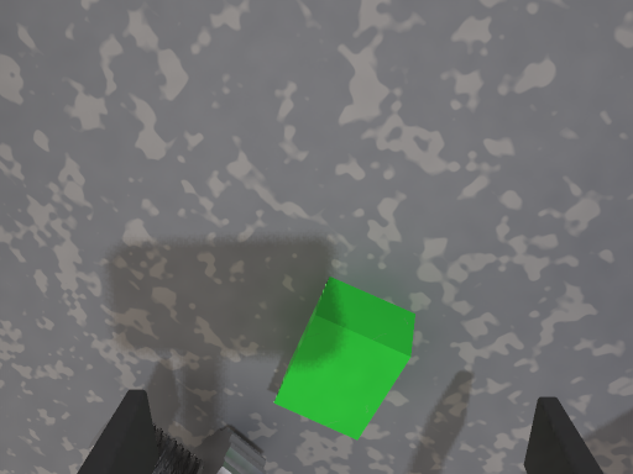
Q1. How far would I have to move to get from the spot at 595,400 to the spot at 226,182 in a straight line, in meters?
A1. roughly 0.130m

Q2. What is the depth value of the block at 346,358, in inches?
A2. 5.9in or so.

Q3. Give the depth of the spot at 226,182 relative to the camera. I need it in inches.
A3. It's 6.1in away.

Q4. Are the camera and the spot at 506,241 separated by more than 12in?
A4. No

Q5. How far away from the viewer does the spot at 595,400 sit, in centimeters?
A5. The camera is 16.2cm from the spot at 595,400.

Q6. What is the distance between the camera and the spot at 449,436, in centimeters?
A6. The camera is 18.3cm from the spot at 449,436.

